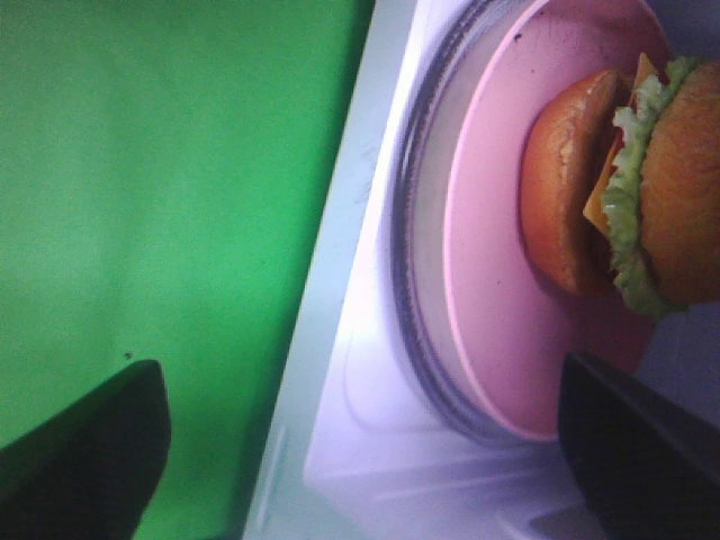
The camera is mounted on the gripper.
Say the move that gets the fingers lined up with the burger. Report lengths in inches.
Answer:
Right 4.1 inches, up 0.8 inches.
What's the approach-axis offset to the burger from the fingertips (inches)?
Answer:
4.4 inches.
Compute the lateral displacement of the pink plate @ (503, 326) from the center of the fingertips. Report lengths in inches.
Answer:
Right 2.7 inches.
